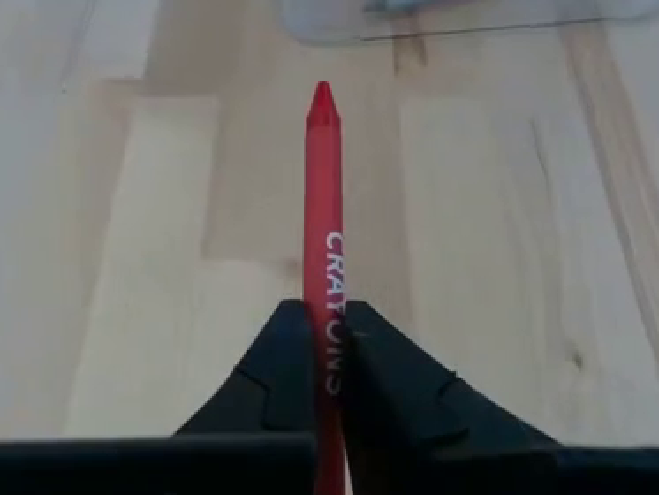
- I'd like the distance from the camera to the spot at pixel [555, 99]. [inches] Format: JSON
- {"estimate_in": 12.1}
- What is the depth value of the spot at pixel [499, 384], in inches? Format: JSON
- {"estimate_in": 9.2}
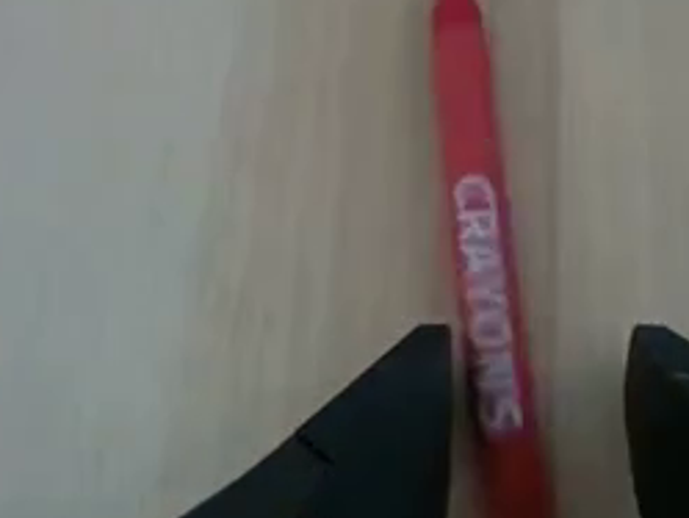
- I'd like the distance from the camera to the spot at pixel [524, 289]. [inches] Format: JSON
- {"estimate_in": 4.6}
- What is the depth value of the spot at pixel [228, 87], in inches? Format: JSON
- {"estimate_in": 5.2}
